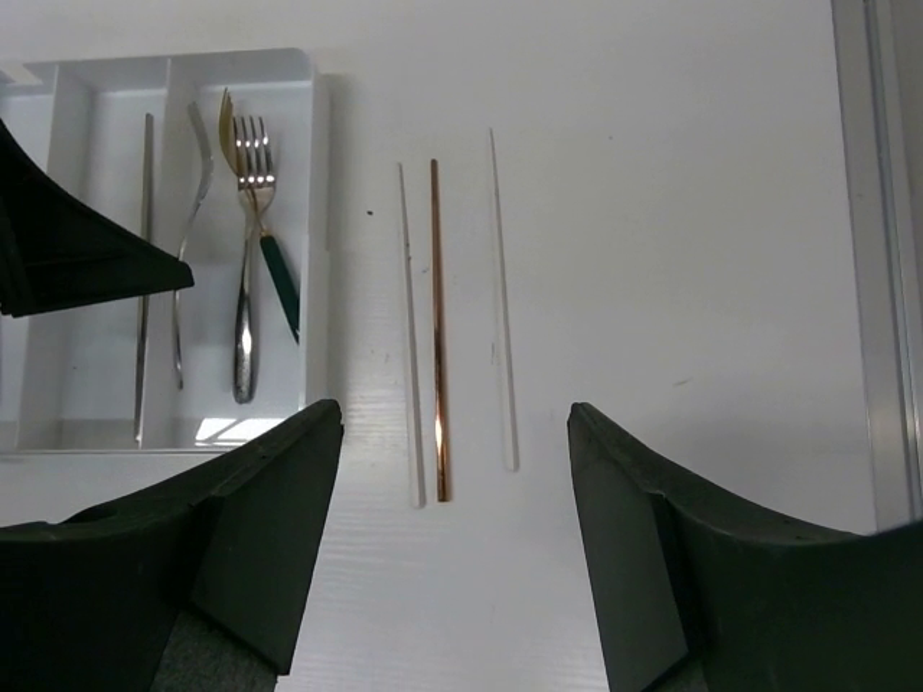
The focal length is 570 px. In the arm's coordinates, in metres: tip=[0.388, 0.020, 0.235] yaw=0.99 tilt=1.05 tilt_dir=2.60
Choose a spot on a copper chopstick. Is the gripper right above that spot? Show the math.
Copper chopstick: at (443, 489)
Spot straight below the gripper: (494, 431)
Error right in the image ≈ -0.032 m
Error up in the image ≈ -0.037 m
Image right, in the arm's axes = (cos(yaw), sin(yaw)) = (cos(0.99), sin(0.99)) = (0.549, 0.836)
Image up, in the arm's axes = (-sin(yaw), cos(yaw)) = (-0.836, 0.549)
Move = error right · image right + error up · image up = -0.032 · (0.549, 0.836) + (-0.037) · (-0.836, 0.549) = (0.013, -0.047) m
Target = tip + move = (0.388, 0.020) + (0.013, -0.047) = (0.401, -0.027) m
Length of the move = √(0.013² + (-0.047)²) = 0.049 m
Lined up (within 0.02 m)? 0.049 ≥ 0.02, so no
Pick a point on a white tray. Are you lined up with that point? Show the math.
White tray: at (78, 118)
Spot straight below the gripper: (494, 431)
Error right in the image ≈ -0.295 m
Error up in the image ≈ 0.220 m
Image right, in the arm's axes = (cos(yaw), sin(yaw)) = (cos(0.99), sin(0.99)) = (0.549, 0.836)
Image up, in the arm's axes = (-sin(yaw), cos(yaw)) = (-0.836, 0.549)
Move = error right · image right + error up · image up = -0.295 · (0.549, 0.836) + 0.220 · (-0.836, 0.549) = (-0.346, -0.126) m
Target = tip + move = (0.388, 0.020) + (-0.346, -0.126) = (0.042, -0.106) m
Length of the move = √((-0.346)² + (-0.126)²) = 0.368 m
Lined up (within 0.02 m)? 0.368 ≥ 0.02, so no
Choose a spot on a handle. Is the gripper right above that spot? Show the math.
Handle: at (283, 281)
Spot straight below the gripper: (494, 431)
Error right in the image ≈ -0.137 m
Error up in the image ≈ 0.097 m
Image right, in the arm's axes = (cos(yaw), sin(yaw)) = (cos(0.99), sin(0.99)) = (0.549, 0.836)
Image up, in the arm's axes = (-sin(yaw), cos(yaw)) = (-0.836, 0.549)
Move = error right · image right + error up · image up = -0.137 · (0.549, 0.836) + 0.097 · (-0.836, 0.549) = (-0.156, -0.061) m
Target = tip + move = (0.388, 0.020) + (-0.156, -0.061) = (0.232, -0.041) m
Length of the move = √((-0.156)² + (-0.061)²) = 0.168 m
Lined up (within 0.02 m)? 0.168 ≥ 0.02, so no
